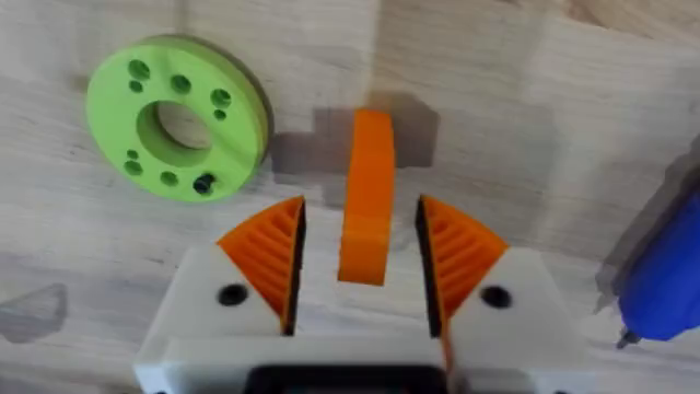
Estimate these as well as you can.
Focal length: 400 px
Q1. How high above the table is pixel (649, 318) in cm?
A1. 3.8

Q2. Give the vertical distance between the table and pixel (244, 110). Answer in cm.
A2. 2.1

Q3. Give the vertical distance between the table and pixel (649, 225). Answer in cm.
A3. 0.0

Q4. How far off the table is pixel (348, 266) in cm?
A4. 8.5

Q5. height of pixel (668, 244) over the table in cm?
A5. 2.3

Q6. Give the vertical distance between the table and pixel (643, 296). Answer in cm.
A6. 3.2

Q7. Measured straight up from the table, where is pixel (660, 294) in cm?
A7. 3.7

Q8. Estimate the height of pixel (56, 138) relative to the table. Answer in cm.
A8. 0.0

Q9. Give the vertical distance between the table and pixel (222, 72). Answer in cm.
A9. 1.9

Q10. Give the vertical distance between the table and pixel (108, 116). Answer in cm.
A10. 2.1

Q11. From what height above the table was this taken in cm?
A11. 20.3

